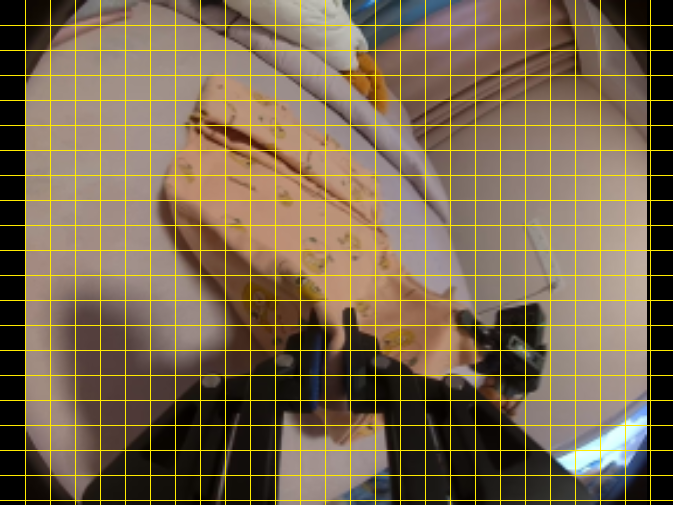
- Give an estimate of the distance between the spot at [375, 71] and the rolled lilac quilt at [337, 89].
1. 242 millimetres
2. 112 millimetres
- 1
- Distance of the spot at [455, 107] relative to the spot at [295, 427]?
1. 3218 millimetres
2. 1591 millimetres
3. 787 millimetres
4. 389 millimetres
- 2
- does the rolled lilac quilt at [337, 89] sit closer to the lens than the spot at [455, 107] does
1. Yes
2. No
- 1
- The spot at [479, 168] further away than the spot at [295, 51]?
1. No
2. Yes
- 2
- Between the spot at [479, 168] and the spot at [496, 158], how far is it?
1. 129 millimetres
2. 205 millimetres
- 1
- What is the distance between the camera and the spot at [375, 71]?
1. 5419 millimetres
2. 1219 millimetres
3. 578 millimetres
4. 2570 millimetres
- 3
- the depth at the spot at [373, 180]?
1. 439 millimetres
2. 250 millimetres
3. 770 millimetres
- 1
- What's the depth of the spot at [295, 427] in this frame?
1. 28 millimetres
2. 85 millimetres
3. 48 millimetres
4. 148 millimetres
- 4
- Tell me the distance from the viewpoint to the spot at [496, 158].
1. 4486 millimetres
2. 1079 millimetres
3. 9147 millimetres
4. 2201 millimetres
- 2
